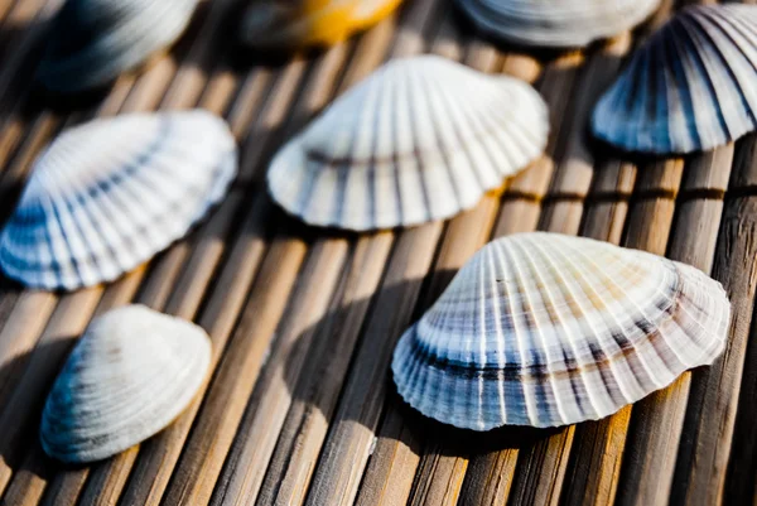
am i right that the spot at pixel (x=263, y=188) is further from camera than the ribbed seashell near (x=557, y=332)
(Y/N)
Y
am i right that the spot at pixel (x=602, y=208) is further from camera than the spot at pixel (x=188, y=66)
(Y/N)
N
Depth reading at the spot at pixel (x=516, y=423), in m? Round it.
0.09 m
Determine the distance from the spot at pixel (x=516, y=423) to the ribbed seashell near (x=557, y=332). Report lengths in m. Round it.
0.01 m
